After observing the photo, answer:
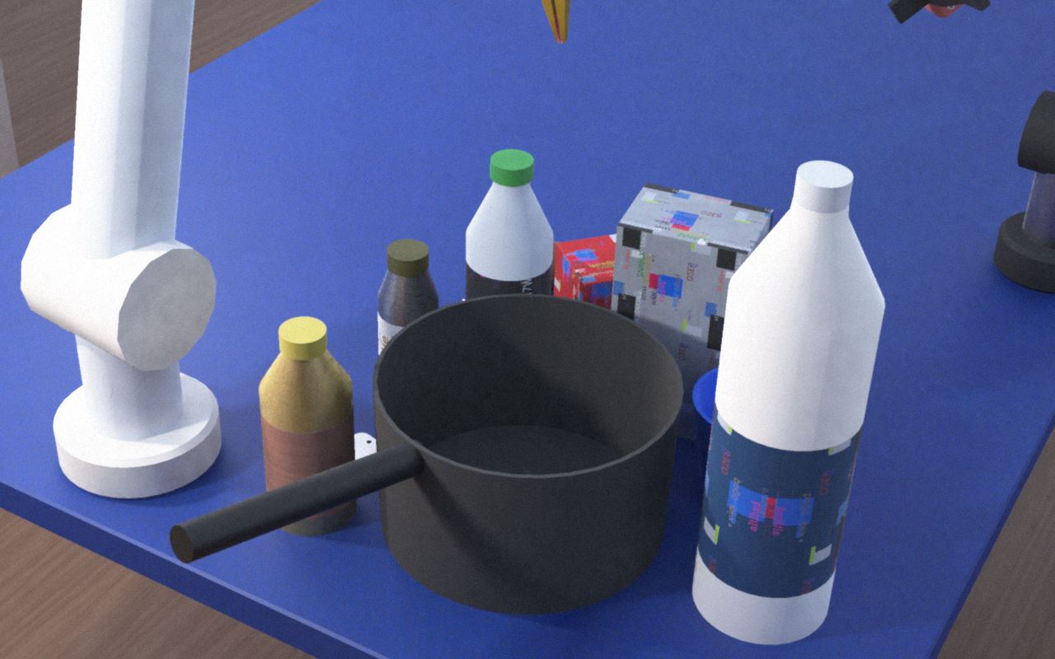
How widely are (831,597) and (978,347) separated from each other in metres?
0.33

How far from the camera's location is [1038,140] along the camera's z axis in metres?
1.30

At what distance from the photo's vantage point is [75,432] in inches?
43.61

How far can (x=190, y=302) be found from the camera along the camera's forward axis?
106.3 cm

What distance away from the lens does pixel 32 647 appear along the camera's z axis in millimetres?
1848

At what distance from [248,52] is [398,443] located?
0.82 meters

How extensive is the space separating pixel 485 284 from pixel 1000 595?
108.8 centimetres

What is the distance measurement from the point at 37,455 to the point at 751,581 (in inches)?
20.11

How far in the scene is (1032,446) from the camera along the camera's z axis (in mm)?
1186

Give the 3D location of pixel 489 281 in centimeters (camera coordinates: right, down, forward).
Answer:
(-2.6, -3.4, 113.4)

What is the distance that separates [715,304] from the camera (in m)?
1.11

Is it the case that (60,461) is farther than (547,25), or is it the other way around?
(547,25)

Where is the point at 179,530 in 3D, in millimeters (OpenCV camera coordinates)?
(-187, 108, 870)

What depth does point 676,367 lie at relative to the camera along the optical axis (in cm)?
105.6

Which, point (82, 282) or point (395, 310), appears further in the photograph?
point (395, 310)

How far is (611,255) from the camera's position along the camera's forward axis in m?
1.24

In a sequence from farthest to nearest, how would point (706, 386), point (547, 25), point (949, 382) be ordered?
1. point (547, 25)
2. point (949, 382)
3. point (706, 386)
